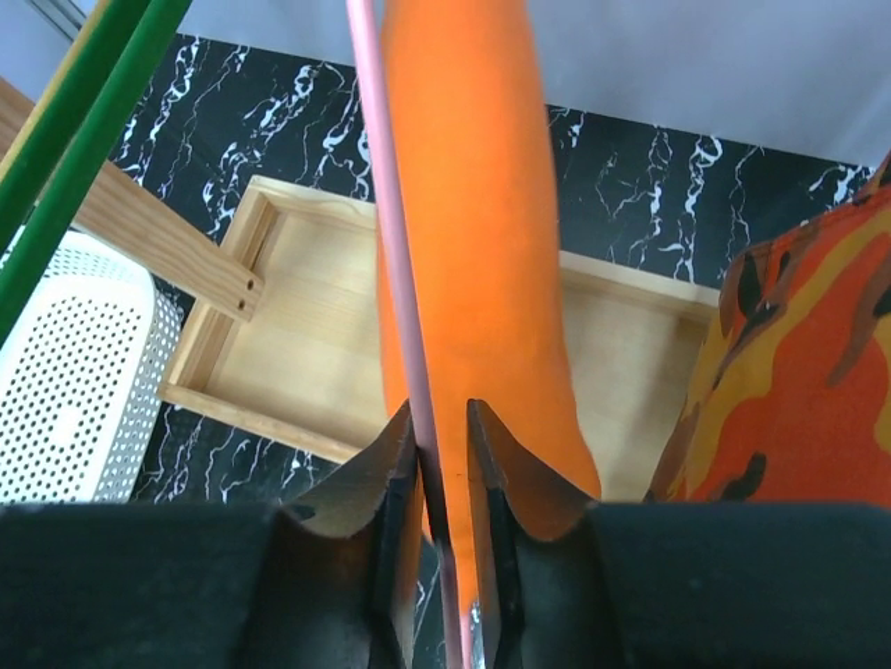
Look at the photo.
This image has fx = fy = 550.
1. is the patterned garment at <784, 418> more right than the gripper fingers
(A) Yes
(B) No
A
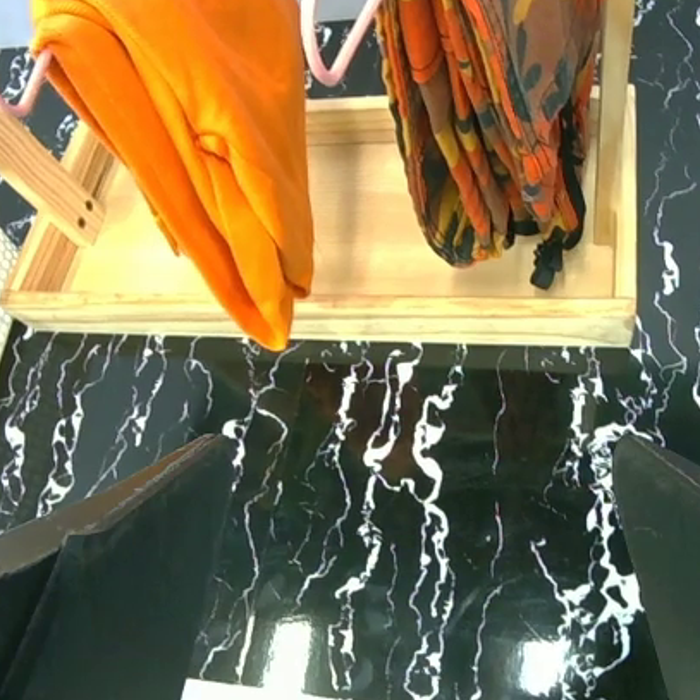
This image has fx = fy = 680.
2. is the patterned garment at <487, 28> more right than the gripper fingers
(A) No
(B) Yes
B
